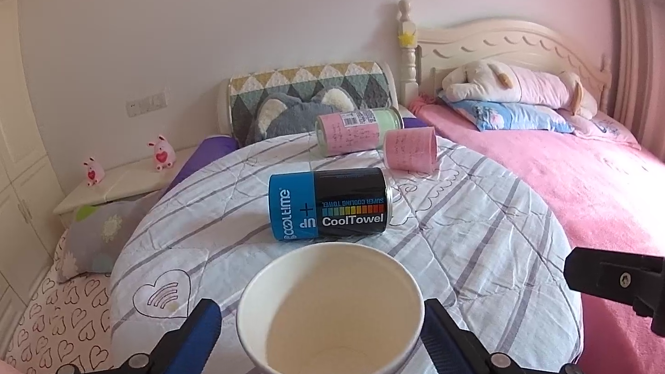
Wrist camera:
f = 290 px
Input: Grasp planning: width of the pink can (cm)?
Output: 6.5 centimetres
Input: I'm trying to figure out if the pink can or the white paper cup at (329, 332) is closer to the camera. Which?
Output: the white paper cup
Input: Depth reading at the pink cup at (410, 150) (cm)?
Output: 35.1 centimetres
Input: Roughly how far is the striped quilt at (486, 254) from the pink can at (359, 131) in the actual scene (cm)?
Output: 26.6 centimetres
